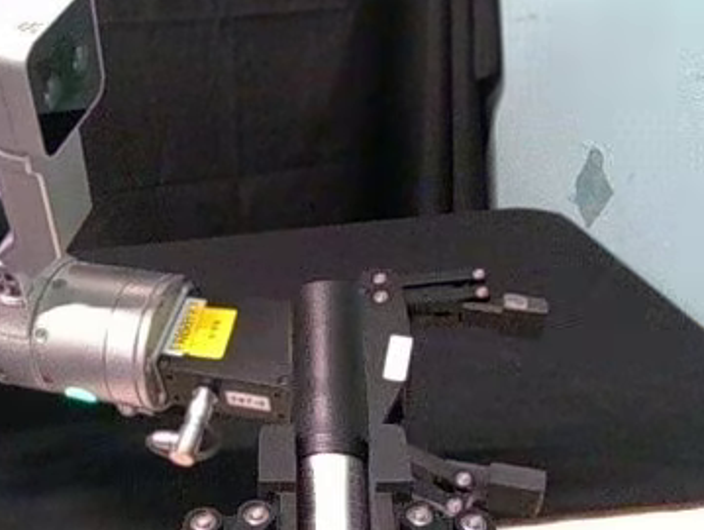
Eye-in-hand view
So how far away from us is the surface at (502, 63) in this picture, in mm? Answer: 902 millimetres
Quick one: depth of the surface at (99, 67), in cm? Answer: 24.7 centimetres
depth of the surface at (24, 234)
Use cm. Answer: 27.3 centimetres
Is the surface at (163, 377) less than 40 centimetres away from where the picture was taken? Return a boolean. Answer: true
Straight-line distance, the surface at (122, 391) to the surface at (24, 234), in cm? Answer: 7.6 centimetres
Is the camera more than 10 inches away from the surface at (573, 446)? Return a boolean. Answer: true
